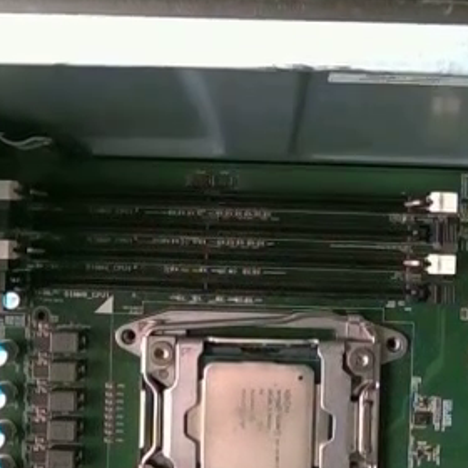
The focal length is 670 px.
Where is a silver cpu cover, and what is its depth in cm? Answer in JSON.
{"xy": [238, 418], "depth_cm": 22.8}
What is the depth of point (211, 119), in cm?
18.1
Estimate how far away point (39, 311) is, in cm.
23.7
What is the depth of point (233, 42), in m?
0.088
